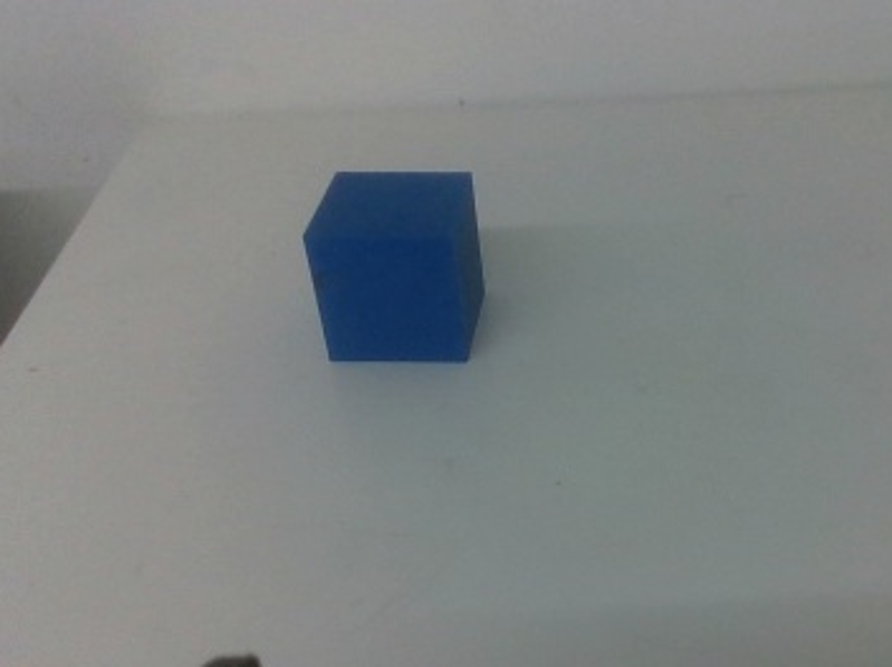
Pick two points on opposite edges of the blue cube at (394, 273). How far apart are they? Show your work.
Real size ≈ 6.5 cm
Endpoints: (394, 173), (394, 360)
Apparent size = 360 - 173 = 187 px
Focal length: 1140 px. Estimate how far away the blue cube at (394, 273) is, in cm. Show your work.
Distance from the camera = focal length × real size / apparent size = 1140 × 6.5 / 187 = 39.6 cm
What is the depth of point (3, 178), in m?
0.615
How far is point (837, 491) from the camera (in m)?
0.338
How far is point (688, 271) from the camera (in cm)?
44.8
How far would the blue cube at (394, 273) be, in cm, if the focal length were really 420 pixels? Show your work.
Distance from the camera = focal length × real size / apparent size = 420 × 6.5 / 187 = 14.6 cm
